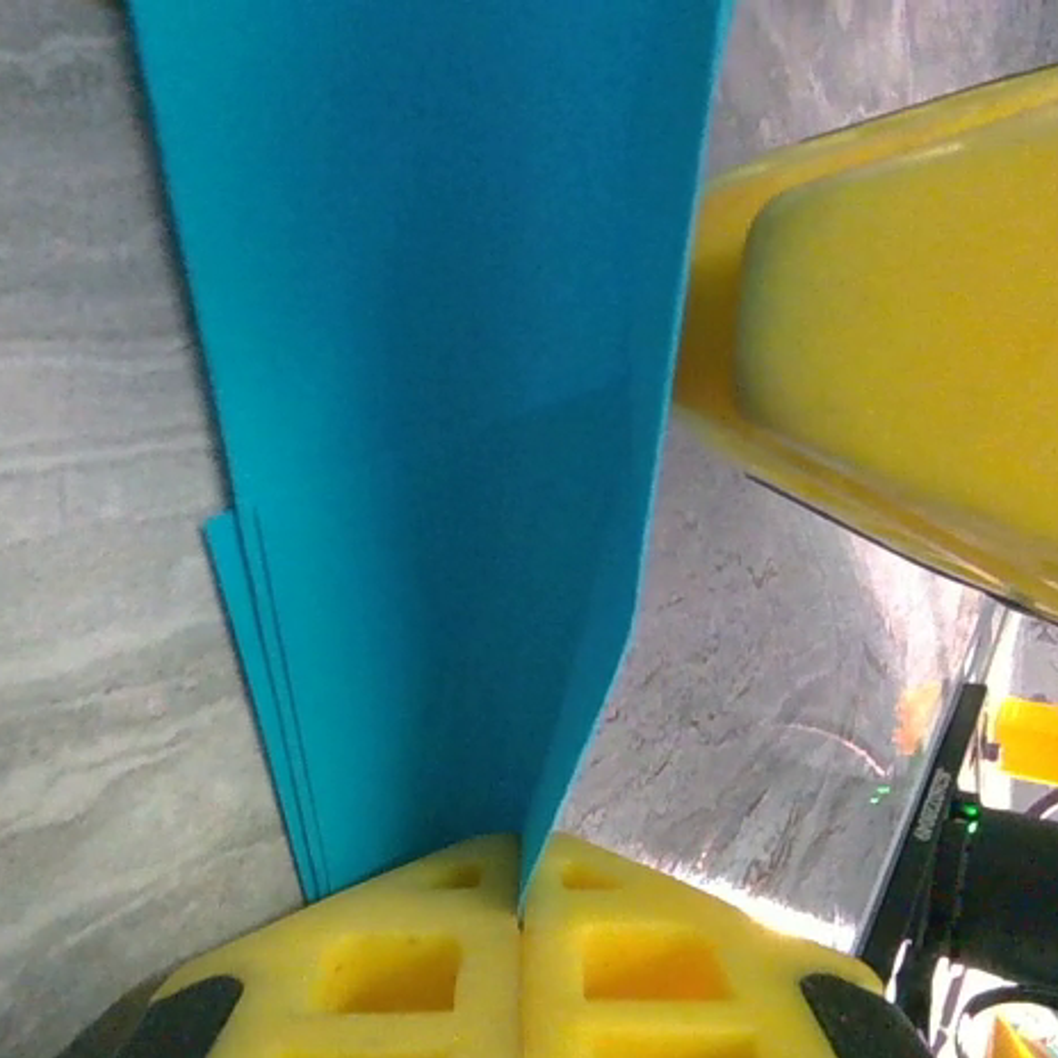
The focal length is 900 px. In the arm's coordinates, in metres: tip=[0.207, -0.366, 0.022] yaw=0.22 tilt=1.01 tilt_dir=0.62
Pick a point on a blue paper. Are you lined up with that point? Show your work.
Blue paper: pixel (432, 194)
Where the gripper would land if lowered straight down: (447, 863)
Gap right in the picture ≈ -0.021 m
Gap up in the picture ≈ 0.063 m
Picture right, in the arm's axes = (cos(yaw), sin(yaw)) = (cos(0.22), sin(0.22)) = (0.976, 0.218)
Picture up, in the arm's axes = (-sin(yaw), cos(yaw)) = (-0.218, 0.976)
Move = gap right · picture right + gap up · picture up = -0.021 · (0.976, 0.218) + 0.063 · (-0.218, 0.976) = (-0.034, 0.057) m
New position = tip + move = (0.207, -0.366) + (-0.034, 0.057) = (0.173, -0.309) m
Distance to move = √((-0.034)² + 0.057²) = 0.066 m
Lined up (within 0.02 m)? 0.066 ≥ 0.02, so no
